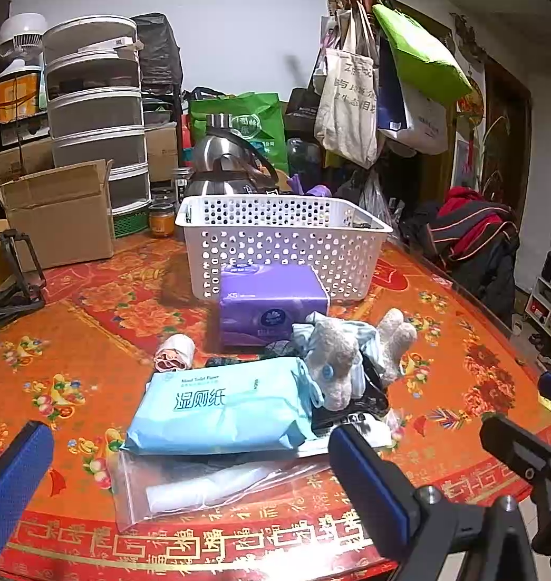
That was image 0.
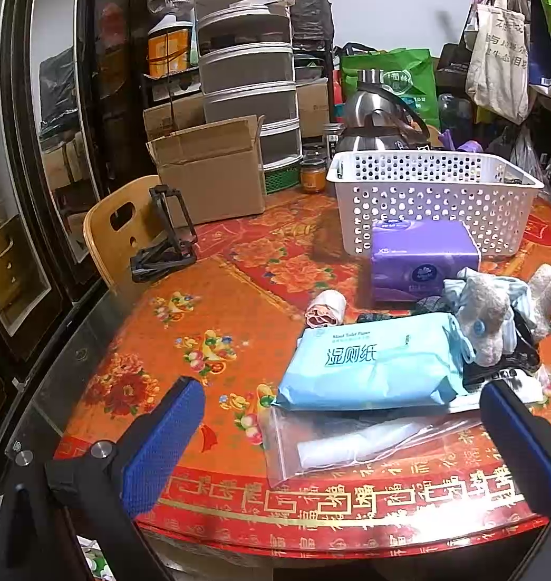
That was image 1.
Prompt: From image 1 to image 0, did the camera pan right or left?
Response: right

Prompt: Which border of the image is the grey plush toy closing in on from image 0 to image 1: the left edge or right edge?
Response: right edge

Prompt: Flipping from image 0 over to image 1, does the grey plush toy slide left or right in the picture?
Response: right

